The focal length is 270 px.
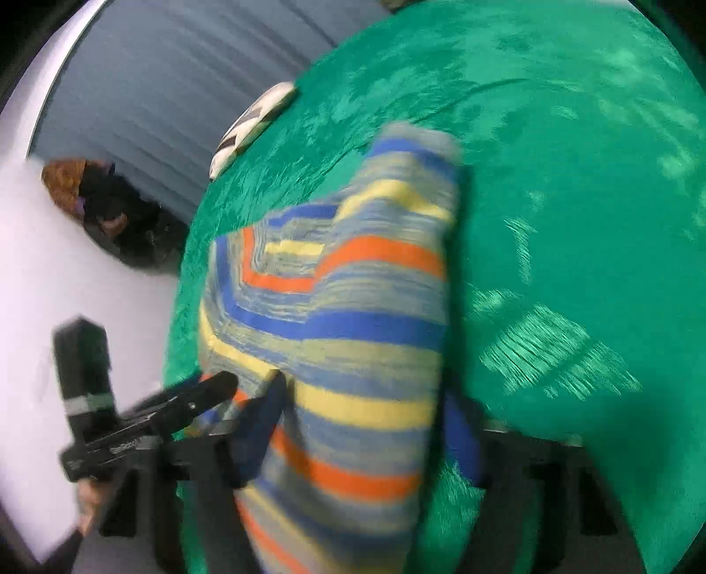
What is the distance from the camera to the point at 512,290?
0.085m

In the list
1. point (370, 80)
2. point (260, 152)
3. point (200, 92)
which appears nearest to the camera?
point (370, 80)

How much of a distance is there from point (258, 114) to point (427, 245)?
2.449ft

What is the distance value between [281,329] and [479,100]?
194 millimetres

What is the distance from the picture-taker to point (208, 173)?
1.592 m

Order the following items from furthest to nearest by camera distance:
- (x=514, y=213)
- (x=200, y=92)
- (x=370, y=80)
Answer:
(x=200, y=92)
(x=370, y=80)
(x=514, y=213)

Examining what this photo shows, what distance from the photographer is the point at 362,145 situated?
19.7 cm

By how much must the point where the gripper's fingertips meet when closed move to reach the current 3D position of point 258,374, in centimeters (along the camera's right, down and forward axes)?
(-5.5, 0.7, 1.4)

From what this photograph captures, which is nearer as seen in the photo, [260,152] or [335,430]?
[335,430]

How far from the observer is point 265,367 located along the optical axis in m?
0.140

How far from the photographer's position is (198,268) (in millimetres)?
374

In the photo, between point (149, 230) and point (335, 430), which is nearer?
point (335, 430)

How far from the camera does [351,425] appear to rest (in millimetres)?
79

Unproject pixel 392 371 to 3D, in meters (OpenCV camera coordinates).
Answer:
(0.012, 0.022, 0.080)

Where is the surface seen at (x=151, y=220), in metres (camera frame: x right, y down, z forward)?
(-1.342, -0.517, 1.378)

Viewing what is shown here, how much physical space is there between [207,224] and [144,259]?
154.0 cm

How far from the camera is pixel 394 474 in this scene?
74 millimetres

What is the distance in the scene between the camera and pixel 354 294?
90 mm

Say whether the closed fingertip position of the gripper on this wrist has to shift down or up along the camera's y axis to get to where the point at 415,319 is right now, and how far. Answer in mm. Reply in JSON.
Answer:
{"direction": "up", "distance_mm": 29}

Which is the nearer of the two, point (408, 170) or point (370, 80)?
point (408, 170)

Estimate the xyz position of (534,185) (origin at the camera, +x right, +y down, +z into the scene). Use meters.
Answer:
(0.078, -0.049, 0.091)

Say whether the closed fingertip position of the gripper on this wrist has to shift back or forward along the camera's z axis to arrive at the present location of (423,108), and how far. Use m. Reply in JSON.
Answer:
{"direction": "forward", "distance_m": 0.038}

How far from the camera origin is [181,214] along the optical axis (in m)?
1.762

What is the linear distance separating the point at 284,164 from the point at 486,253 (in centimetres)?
29.1

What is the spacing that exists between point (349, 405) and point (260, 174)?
1.257 feet

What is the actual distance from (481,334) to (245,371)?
13.3cm

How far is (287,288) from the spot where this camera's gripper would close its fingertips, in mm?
62
